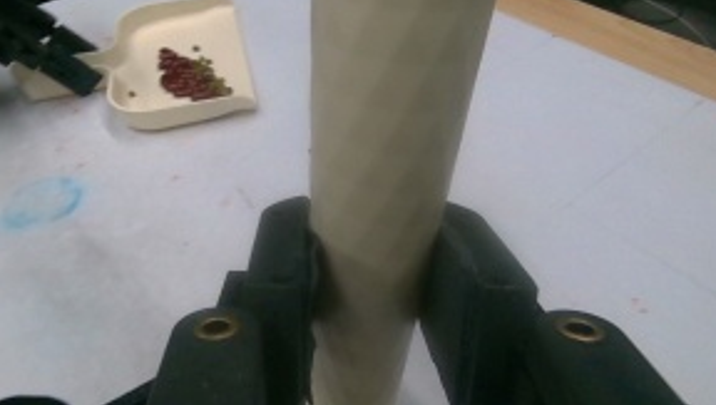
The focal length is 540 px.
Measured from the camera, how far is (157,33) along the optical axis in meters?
0.481

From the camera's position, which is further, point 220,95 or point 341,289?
point 220,95

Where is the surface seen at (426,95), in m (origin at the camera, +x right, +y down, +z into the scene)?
(0.009, -0.014, 0.074)

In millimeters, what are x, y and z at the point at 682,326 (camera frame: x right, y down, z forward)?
(152, 59, 260)

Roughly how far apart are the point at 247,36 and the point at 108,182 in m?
0.195

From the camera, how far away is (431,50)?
0.070m

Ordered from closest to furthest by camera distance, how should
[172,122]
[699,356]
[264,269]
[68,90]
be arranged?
[264,269] < [699,356] < [172,122] < [68,90]

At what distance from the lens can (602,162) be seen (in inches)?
13.46

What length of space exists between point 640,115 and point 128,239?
0.337 meters

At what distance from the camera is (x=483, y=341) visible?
77 mm

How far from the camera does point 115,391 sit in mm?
242

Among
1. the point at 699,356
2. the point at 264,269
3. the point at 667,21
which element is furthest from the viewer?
the point at 667,21

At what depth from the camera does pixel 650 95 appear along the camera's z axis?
1.274ft

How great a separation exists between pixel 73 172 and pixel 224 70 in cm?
14.6

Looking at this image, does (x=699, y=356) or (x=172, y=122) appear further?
(x=172, y=122)

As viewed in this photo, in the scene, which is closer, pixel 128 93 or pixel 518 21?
pixel 128 93

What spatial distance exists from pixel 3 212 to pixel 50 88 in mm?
126

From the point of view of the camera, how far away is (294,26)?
48.2cm

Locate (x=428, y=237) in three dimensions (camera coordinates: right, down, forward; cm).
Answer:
(1.2, 0.6, 9.0)

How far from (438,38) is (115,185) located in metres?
0.320

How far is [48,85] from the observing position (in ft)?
1.336

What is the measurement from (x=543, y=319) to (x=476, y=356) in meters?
0.011

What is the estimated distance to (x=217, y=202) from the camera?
0.328m
